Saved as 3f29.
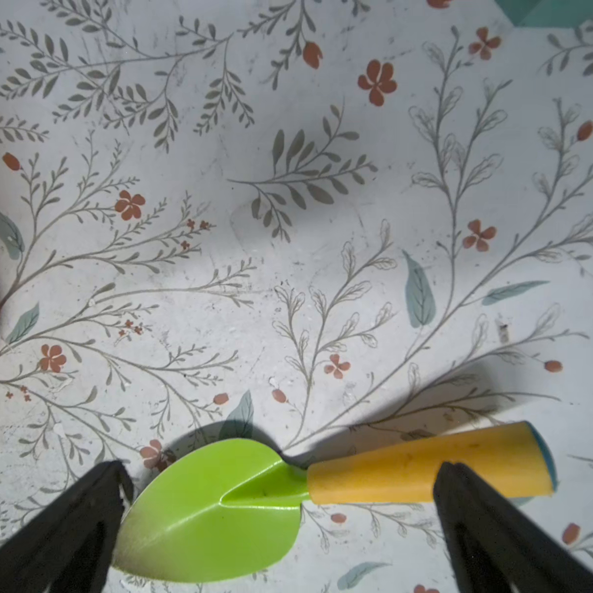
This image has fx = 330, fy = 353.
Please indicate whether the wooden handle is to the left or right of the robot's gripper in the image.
right
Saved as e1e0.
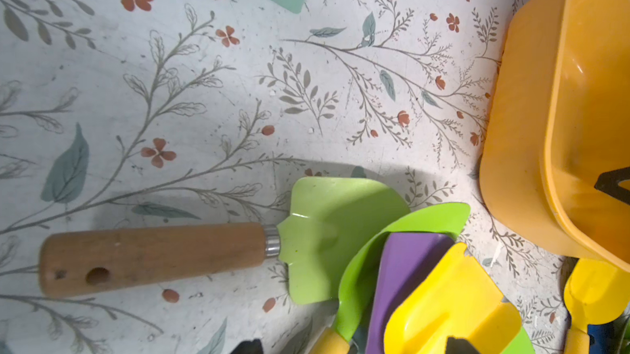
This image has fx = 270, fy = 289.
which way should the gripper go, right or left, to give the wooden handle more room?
right
